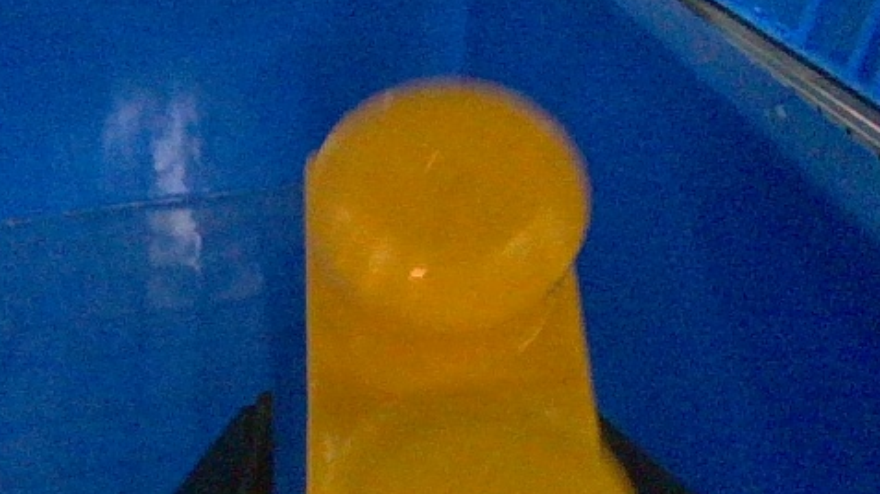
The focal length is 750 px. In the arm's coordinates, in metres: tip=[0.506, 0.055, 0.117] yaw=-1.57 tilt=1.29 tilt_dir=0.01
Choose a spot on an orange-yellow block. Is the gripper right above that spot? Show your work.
Orange-yellow block: pixel (447, 417)
Spot straight below the gripper: (406, 434)
Gap right in the image ≈ 0.004 m
Gap up in the image ≈ -0.013 m, after correcting for the viewing angle (in raw pixels, the point is above the landing spot)
Image right, in the arm's axes = (cos(yaw), sin(yaw)) = (cos(-1.57), sin(-1.57)) = (0.001, -1.000)
Image up, in the arm's axes = (-sin(yaw), cos(yaw)) = (1.000, 0.001)
Move = gap right * image right + gap up * image up = 0.004 * (0.001, -1.000) + (-0.013) * (1.000, 0.001) = (-0.013, -0.004) m
Target = tip + move = (0.506, 0.055) + (-0.013, -0.004) = (0.493, 0.051) m
Distance to move = sqrt((-0.013)^2 + (-0.004)^2) = 0.014 m
Lined up (within 0.02 m)? 0.014 < 0.02, so yes
